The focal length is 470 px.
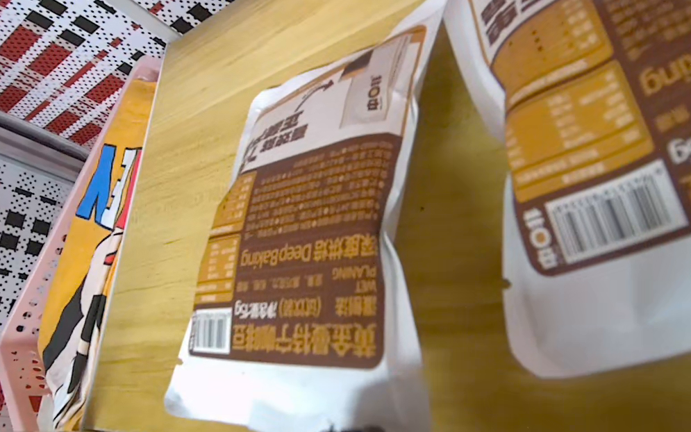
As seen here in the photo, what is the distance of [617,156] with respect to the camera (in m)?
0.089

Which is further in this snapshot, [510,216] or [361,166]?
[361,166]

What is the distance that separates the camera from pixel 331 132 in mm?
135

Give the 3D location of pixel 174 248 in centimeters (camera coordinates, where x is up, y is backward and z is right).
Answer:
(-1.3, -21.3, -7.8)

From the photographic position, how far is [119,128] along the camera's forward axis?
0.472m

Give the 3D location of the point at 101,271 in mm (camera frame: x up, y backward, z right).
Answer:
(-45, -406, -211)

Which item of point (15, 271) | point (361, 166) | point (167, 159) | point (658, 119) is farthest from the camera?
point (15, 271)

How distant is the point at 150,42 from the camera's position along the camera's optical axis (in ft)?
1.780

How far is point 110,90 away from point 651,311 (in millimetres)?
668

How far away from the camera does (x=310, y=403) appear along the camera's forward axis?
0.112 metres

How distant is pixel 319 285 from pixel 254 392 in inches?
1.28

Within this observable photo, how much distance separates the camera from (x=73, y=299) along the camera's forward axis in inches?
17.89

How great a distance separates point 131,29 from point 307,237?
0.504 meters

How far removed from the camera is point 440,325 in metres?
0.126

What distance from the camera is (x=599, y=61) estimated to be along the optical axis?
93mm

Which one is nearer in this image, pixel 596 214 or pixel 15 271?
pixel 596 214

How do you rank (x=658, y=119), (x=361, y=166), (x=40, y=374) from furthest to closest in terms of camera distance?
1. (x=40, y=374)
2. (x=361, y=166)
3. (x=658, y=119)

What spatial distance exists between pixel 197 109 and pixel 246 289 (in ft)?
0.445

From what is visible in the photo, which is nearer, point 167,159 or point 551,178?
point 551,178

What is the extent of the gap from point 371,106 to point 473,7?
0.123ft

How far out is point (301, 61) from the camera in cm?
19.7

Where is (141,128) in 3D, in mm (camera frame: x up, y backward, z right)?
(79, -444, -195)

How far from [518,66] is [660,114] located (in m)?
0.031
